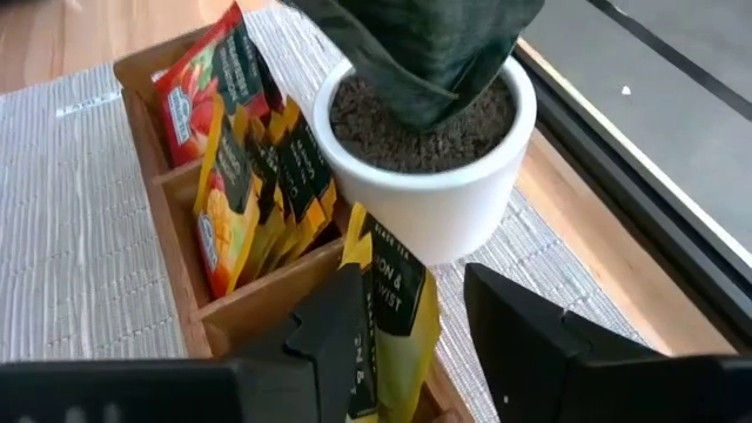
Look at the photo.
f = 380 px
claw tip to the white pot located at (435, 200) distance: 40 mm
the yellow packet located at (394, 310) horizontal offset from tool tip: Left: 7 mm
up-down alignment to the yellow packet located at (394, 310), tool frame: Down: 9 mm
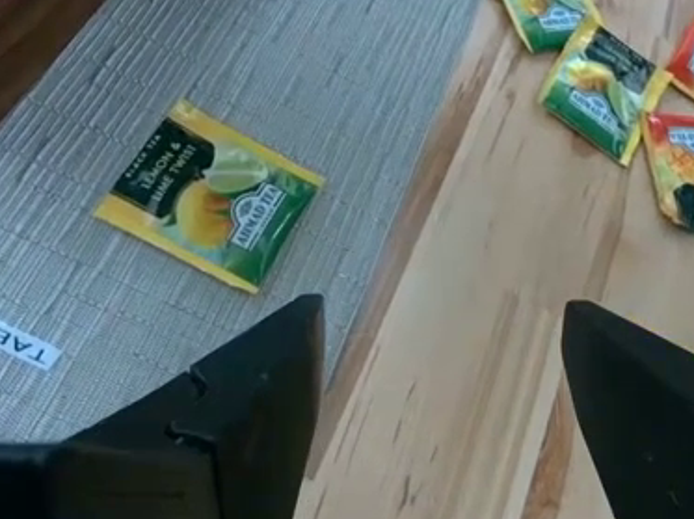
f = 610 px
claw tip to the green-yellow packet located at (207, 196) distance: 186 mm
